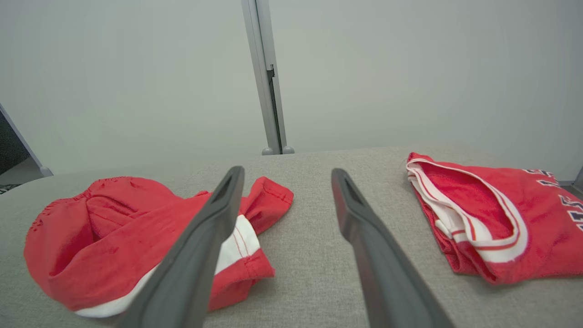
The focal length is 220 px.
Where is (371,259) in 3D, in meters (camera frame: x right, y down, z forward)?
(0.025, 0.030, 0.068)

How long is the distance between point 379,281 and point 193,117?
2.518ft

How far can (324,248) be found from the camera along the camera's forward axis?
0.233 meters

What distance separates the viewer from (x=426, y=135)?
0.681 meters

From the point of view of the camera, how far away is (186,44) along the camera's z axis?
62.7 centimetres

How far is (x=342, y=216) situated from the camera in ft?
0.288

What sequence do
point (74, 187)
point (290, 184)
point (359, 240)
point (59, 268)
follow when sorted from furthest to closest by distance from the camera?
point (74, 187)
point (290, 184)
point (59, 268)
point (359, 240)

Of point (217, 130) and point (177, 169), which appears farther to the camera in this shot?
point (217, 130)

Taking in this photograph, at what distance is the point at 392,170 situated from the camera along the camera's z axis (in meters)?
0.354

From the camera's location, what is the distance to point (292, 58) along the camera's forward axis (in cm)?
61.9

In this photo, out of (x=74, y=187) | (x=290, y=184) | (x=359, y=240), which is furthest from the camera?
(x=74, y=187)

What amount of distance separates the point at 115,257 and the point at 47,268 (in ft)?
0.164

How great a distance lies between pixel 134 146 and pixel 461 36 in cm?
106.8

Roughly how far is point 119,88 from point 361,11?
2.490ft

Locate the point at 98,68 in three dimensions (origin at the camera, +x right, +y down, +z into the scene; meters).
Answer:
(-0.608, -0.294, 0.685)

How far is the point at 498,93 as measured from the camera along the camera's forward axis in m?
0.601

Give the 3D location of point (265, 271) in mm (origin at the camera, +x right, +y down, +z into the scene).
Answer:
(-20, 87, 175)

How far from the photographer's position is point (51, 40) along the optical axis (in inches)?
25.78

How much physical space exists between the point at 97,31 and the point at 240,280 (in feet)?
2.780

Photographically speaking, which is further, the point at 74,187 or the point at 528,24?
the point at 528,24

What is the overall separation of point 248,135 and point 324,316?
0.620 m

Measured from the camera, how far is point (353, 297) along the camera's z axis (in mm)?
189
